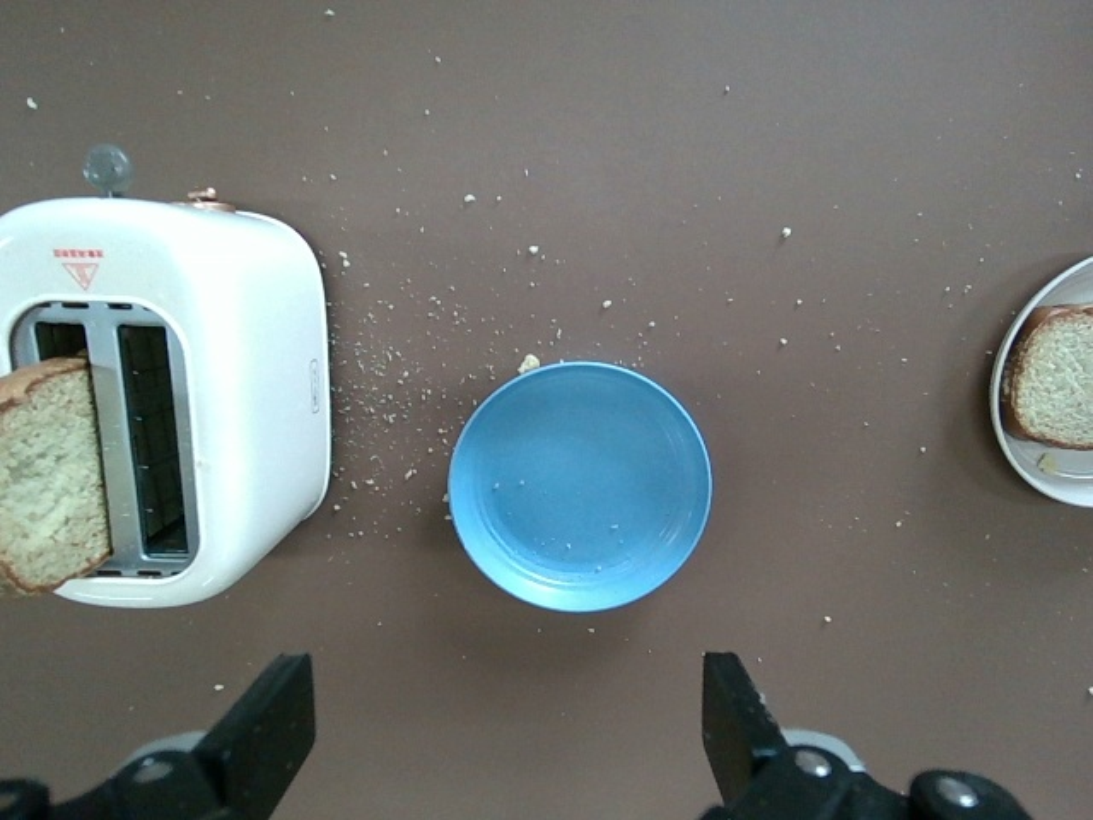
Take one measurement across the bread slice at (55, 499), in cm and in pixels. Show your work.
Real size ≈ 11.3 cm
Opposite edges: (55, 359), (55, 586)
Apparent size = 586 - 359 = 227 px
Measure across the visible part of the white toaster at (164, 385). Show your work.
Real size ≈ 21.3 cm
Opposite edges: (157, 203), (174, 603)
Apparent size = sqrt((174 - 157)^2 + (603 - 203)^2) = 400 px
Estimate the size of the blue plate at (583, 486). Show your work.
Real size ≈ 19.6 cm
Opposite edges: (450, 486), (711, 486)
Apparent size = 711 - 450 = 261 px
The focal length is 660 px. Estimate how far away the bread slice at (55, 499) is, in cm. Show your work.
Distance = focal length * real size / apparent size = 660 * 11.3 / 227 = 32.9 cm
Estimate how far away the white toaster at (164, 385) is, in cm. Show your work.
Distance = focal length * real size / apparent size = 660 * 21.3 / 400 = 35.1 cm
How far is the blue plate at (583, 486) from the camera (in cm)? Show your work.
Distance = focal length * real size / apparent size = 660 * 19.6 / 261 = 49.6 cm
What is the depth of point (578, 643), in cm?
55.4
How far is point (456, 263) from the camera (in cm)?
48.3
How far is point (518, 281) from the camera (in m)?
0.487
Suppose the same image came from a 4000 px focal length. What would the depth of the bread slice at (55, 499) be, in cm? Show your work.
Distance = focal length * real size / apparent size = 4000 * 11.3 / 227 = 199.1 cm
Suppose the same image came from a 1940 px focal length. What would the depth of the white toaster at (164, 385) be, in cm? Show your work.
Distance = focal length * real size / apparent size = 1940 * 21.3 / 400 = 103.3 cm
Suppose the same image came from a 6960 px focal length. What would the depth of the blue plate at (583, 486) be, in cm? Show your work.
Distance = focal length * real size / apparent size = 6960 * 19.6 / 261 = 522.7 cm
